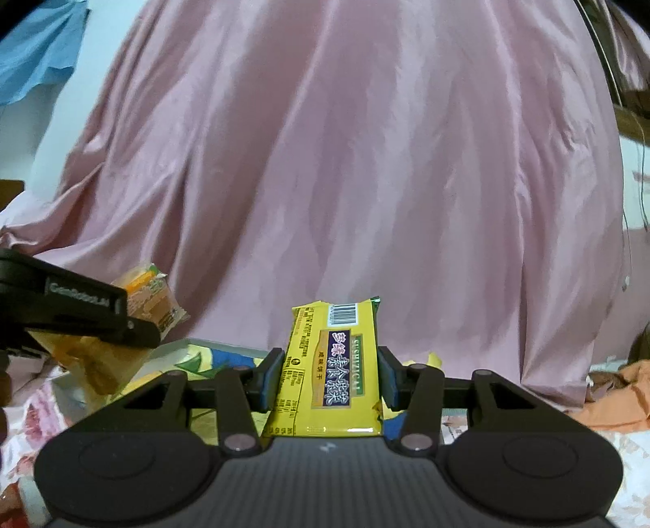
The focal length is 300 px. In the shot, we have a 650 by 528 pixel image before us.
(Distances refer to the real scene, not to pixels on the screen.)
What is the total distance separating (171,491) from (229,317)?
48.7 centimetres

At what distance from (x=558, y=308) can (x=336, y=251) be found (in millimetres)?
377

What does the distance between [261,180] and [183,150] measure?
0.498 ft

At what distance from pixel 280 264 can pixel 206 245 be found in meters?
0.13

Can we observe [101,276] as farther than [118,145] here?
No

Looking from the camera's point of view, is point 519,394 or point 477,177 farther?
point 477,177

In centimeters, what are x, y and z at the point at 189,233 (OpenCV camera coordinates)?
(-20.5, -7.0, 40.4)

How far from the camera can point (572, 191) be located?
0.35 meters

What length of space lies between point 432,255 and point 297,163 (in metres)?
0.27

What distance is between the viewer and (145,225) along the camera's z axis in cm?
39.2

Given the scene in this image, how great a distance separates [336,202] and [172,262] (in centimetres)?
26.9

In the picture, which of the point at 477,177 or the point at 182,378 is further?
the point at 477,177

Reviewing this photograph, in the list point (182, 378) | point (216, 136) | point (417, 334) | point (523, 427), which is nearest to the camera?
point (523, 427)

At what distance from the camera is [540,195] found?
0.41 metres

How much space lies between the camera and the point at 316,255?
18.09 inches

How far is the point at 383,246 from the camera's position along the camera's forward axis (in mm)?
422

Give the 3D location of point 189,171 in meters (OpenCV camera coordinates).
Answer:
(-0.209, -0.166, 0.395)

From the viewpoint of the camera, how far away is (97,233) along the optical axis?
427mm

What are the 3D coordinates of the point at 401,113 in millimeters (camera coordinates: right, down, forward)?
(105, -242, 377)

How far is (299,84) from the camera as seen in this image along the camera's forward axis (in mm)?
487

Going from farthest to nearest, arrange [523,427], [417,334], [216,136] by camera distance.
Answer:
1. [417,334]
2. [216,136]
3. [523,427]

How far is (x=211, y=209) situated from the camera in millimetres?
424

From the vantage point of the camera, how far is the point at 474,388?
0.08 metres
